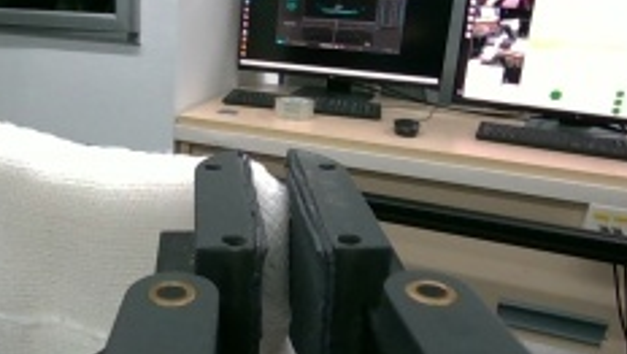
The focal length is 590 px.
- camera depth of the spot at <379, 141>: 139.2 cm
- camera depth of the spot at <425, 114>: 168.1 cm
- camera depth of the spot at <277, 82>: 191.4 cm
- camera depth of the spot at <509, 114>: 170.6 cm
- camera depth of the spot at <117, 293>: 12.3 cm
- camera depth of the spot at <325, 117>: 157.3 cm
